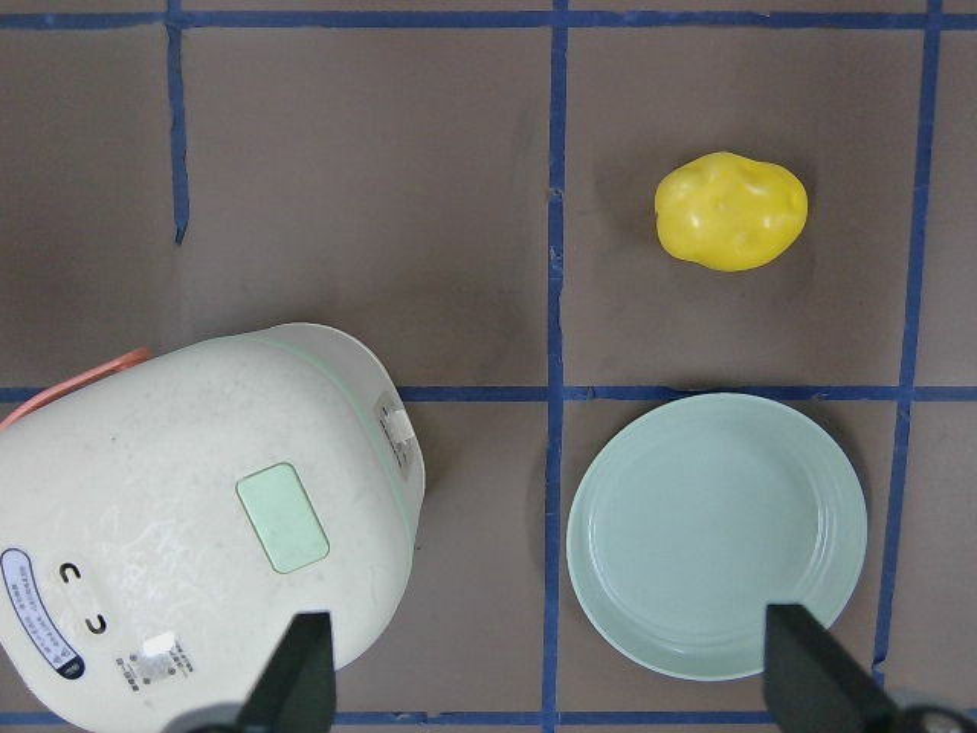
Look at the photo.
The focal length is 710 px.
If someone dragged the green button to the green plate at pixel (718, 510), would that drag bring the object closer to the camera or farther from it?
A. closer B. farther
B
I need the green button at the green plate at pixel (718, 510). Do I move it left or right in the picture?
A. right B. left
A
